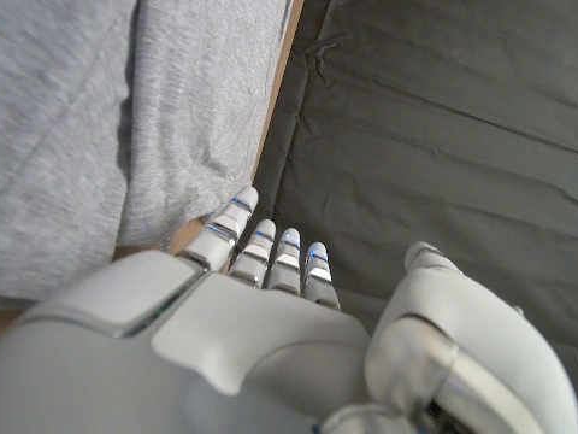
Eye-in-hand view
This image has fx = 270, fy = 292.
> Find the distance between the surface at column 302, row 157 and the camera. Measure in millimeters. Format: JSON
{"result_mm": 503}
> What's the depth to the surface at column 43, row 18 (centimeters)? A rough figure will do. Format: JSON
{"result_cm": 9}
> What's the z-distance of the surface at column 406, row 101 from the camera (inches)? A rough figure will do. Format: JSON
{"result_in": 20}
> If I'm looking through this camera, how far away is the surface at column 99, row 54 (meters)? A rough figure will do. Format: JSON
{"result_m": 0.11}
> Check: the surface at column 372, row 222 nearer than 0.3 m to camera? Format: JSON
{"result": false}
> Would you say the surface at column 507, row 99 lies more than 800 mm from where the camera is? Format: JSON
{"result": false}
